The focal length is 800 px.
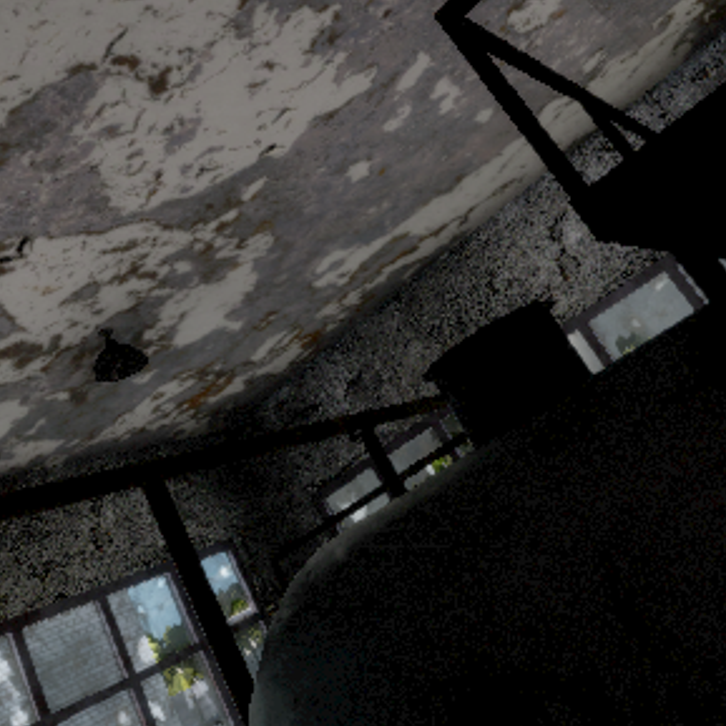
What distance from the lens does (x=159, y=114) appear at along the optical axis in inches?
220

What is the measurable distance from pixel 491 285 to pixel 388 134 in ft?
14.1

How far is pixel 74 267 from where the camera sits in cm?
685

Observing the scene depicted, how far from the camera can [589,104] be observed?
3.45 meters

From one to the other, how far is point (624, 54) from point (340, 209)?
11.7 feet

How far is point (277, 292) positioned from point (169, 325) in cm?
148

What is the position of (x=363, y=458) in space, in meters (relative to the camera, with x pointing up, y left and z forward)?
(-1.44, 0.06, 12.94)

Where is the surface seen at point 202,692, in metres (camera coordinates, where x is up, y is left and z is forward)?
(-24.10, 12.25, 61.63)

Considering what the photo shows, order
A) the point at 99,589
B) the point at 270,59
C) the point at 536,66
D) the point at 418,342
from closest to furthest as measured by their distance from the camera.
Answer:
the point at 536,66 < the point at 270,59 < the point at 99,589 < the point at 418,342

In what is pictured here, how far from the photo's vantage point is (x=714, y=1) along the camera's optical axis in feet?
29.0

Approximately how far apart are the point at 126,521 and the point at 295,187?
643 centimetres

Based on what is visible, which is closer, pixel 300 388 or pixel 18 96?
pixel 18 96

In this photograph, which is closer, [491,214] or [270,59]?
[270,59]

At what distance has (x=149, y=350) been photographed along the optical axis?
9.40 meters

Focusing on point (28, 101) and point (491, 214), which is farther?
point (491, 214)

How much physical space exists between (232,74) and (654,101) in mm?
6573

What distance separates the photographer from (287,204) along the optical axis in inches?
311

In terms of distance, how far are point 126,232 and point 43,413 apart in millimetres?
3648

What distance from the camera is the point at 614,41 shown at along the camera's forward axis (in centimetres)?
843

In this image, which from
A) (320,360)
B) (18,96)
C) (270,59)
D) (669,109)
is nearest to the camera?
(18,96)

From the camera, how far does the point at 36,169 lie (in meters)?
5.41

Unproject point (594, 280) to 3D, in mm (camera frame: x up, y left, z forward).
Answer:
(1139, -2964, 10789)

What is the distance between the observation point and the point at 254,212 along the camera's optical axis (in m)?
7.68
